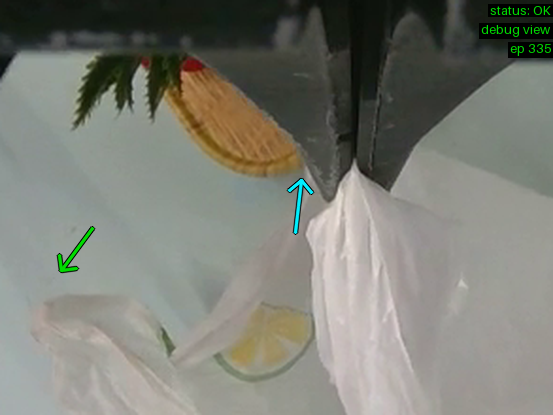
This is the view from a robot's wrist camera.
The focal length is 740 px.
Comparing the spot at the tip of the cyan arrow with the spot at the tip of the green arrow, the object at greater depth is the spot at the tip of the green arrow.
